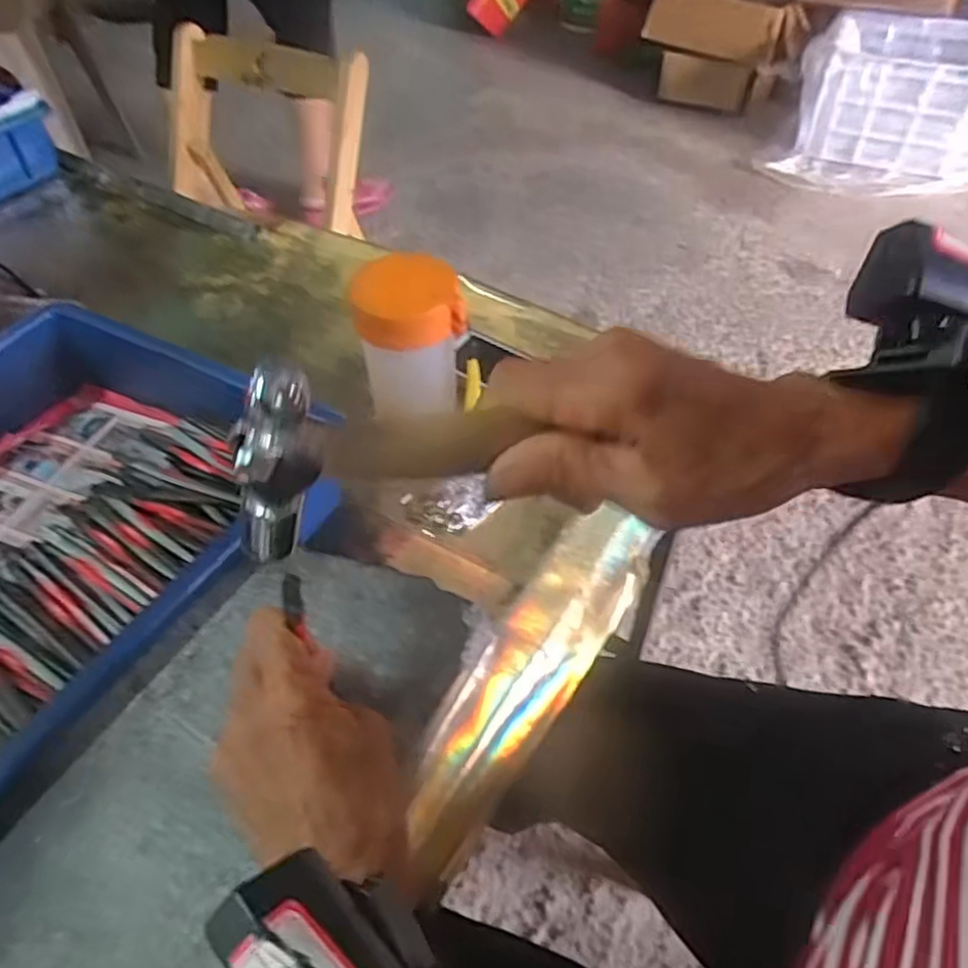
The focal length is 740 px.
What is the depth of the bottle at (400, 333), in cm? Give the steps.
Edge pixels: (407, 251), (407, 415)
True span ≈ 11.1 cm
Apparent span = 415 − 251 = 164 px
Distance = focal length × true span / apparent span = 740 × 11.1 / 164 = 50.1 cm
